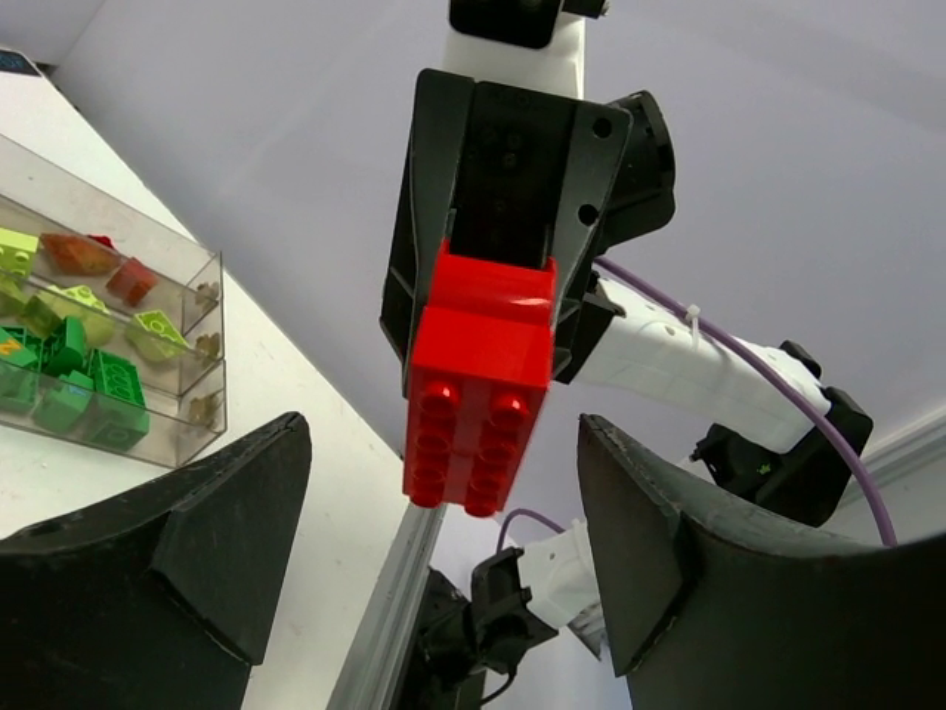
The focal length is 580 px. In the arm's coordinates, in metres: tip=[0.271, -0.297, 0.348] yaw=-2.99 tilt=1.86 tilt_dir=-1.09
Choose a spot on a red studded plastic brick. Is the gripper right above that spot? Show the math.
Red studded plastic brick: at (481, 358)
Where the gripper would land: (441, 425)
Offset right in the picture ≈ -0.010 m, ignoring height (the point only appears right of the landing spot because of the viewpoint)
Offset up in the picture ≈ -0.009 m, ignoring height (the point only appears above the landing spot because of the viewpoint)
Picture right, in the arm's axes = (cos(yaw), sin(yaw)) = (cos(-2.99), sin(-2.99)) = (-0.989, -0.151)
Picture up, in the arm's axes = (-sin(yaw), cos(yaw)) = (0.151, -0.989)
Move = offset right × picture right + offset up × picture up = -0.010 × (-0.989, -0.151) + (-0.009) × (0.151, -0.989) = (0.009, 0.010) m
New position = tip + move = (0.271, -0.297) + (0.009, 0.010) = (0.280, -0.287) m
Distance to move = √(0.009² + 0.010²) = 0.013 m
Lined up (within 0.02 m)? 0.013 < 0.02, so yes
